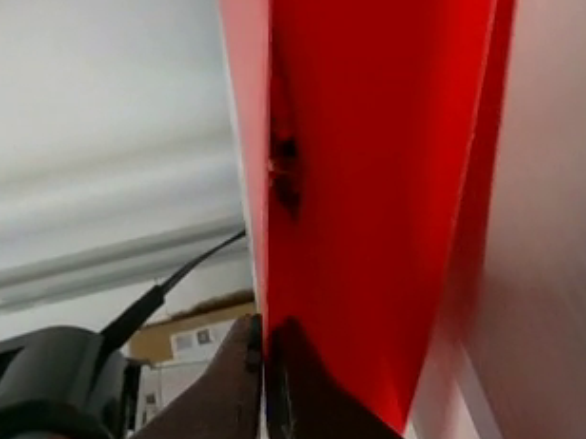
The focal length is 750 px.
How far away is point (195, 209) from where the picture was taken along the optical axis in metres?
0.759

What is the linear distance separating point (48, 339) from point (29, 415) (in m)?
0.050

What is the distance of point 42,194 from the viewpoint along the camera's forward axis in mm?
693

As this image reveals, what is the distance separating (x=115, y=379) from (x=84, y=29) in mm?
347

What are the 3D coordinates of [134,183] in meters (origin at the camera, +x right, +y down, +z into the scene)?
(-0.152, -0.035, 0.710)

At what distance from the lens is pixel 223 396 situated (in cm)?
10.0

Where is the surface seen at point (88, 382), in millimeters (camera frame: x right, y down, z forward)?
(-80, 64, 292)

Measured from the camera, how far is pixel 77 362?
11.91 inches

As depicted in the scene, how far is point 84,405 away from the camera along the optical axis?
0.915ft

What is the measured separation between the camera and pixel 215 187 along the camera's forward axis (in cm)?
74.1

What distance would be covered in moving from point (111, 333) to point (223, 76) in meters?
0.353

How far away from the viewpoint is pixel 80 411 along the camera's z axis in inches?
10.89

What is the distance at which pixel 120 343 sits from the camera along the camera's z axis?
33.5 centimetres

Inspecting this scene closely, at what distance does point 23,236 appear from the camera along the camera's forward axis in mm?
731

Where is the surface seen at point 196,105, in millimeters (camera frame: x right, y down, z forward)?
(-85, -101, 661)

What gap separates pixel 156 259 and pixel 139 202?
2.45 inches
